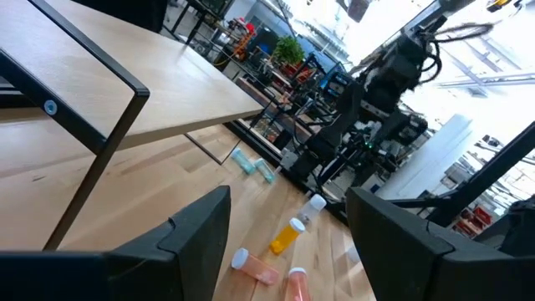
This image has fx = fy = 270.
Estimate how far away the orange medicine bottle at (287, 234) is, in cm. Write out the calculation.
Real size: about 6.7 cm
Edge pixels: (271, 251), (300, 222)
Size in pixels = sqrt((300 - 271)^2 + (251 - 222)^2) = 41 px
Distance = focal length * real size / size in pixels = 270 * 6.7 / 41 = 44.1 cm
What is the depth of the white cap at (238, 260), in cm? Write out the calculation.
Real size: about 2.7 cm
Edge pixels: (234, 268), (245, 248)
Size in pixels = sqrt((245 - 234)^2 + (268 - 248)^2) = 23 px
Distance = focal length * real size / size in pixels = 270 * 2.7 / 23 = 31.7 cm
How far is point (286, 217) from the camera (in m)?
0.555
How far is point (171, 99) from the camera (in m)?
0.239
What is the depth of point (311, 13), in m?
4.034
